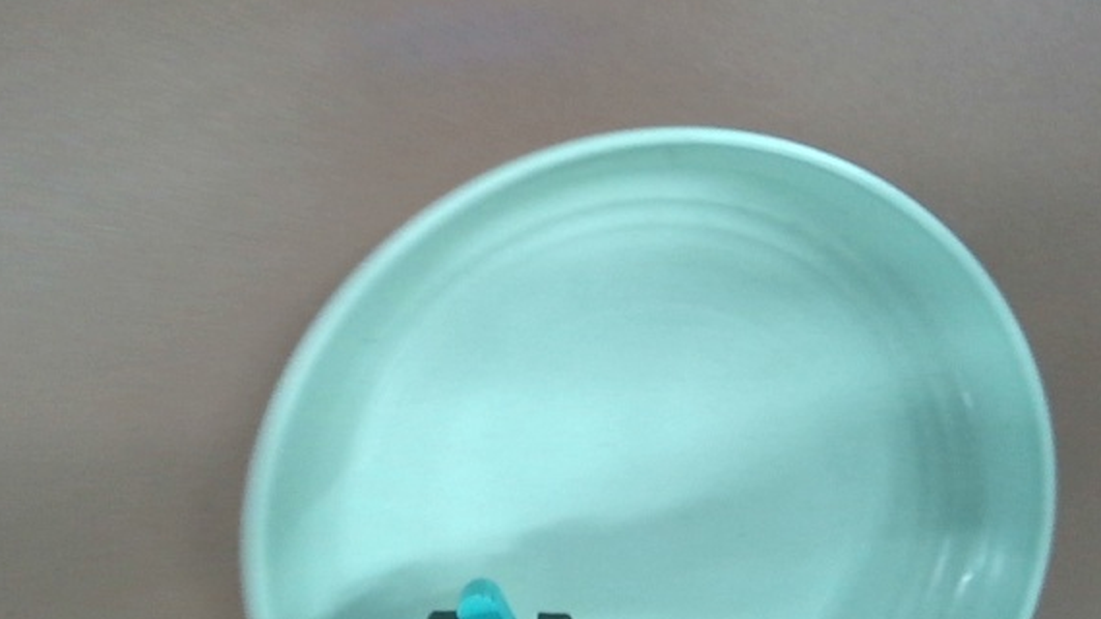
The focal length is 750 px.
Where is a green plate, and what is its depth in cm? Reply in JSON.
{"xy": [678, 383], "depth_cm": 19.4}
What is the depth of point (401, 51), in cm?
17.6
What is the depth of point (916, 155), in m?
0.194
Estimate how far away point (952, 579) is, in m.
0.204
